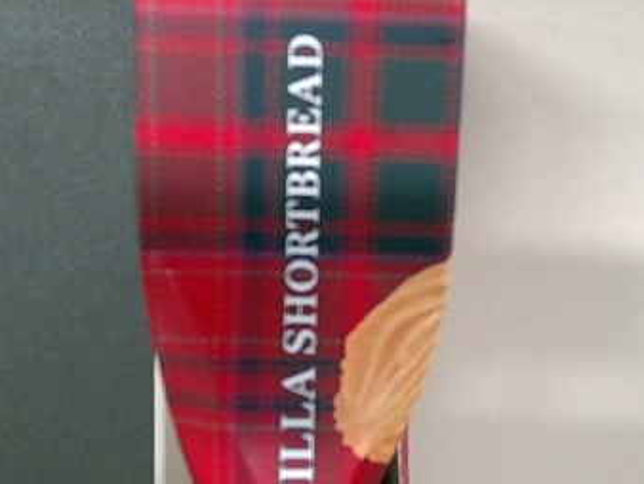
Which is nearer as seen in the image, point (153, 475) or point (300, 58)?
point (300, 58)

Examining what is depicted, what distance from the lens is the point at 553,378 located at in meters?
0.226

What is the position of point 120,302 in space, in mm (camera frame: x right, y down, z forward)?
(-59, 17, 222)

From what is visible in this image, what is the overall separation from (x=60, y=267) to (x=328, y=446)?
15.3 cm

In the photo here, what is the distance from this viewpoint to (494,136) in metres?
0.217

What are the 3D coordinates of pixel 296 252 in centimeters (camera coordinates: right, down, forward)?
(-0.3, 0.1, 8.5)

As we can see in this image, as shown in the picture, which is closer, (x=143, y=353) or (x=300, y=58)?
(x=300, y=58)

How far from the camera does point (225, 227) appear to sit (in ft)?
0.279

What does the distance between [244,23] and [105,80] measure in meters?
0.146

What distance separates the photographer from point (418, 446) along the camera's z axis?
8.95 inches

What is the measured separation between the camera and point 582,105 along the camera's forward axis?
0.711 ft

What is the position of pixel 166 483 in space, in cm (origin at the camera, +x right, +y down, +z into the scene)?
(-4.5, 7.0, 22.2)

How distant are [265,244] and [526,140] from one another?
0.152 meters

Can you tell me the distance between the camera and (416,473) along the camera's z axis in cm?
22.8

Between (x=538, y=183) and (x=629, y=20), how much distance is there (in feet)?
0.184

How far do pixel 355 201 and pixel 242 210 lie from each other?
0.013m

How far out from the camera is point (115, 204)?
0.718 feet

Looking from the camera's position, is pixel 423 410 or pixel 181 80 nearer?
pixel 181 80

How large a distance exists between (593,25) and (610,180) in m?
0.047

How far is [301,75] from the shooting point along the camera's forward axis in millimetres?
82

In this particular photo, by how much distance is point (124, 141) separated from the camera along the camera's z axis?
0.712ft
